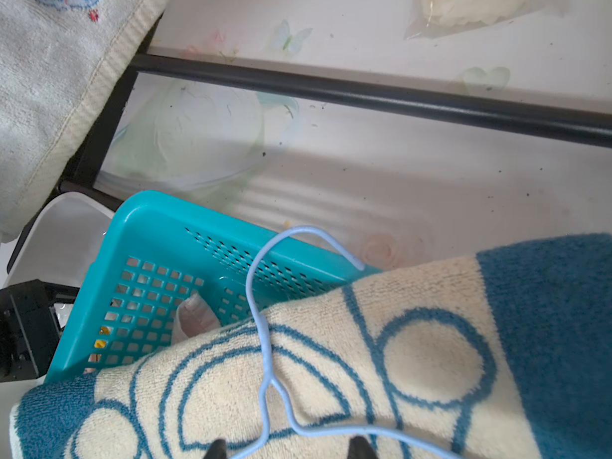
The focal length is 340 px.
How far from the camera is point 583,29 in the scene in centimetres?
28.3

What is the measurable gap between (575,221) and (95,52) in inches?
13.83

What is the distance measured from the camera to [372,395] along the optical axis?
15.8 centimetres

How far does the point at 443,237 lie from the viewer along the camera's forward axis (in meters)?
0.274

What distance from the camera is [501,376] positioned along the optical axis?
0.131 m

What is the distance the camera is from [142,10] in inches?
9.28

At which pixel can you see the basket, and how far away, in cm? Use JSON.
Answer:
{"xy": [148, 217], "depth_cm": 24.1}

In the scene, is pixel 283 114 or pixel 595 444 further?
pixel 283 114

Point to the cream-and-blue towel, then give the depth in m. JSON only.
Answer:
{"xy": [437, 352], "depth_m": 0.140}

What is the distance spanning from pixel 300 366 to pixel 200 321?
0.158 metres

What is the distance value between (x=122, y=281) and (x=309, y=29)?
294mm

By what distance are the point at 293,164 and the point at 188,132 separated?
14.0 centimetres

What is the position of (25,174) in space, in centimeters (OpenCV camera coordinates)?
(-20.6, -3.7, 23.7)

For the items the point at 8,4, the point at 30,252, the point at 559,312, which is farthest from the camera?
the point at 30,252

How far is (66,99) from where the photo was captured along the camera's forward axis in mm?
233

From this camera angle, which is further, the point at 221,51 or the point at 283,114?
the point at 221,51

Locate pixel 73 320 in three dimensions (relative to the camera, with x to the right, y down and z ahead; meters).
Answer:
(-0.172, 0.063, 0.232)

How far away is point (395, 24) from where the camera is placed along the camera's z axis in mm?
334

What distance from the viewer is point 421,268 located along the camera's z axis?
151mm
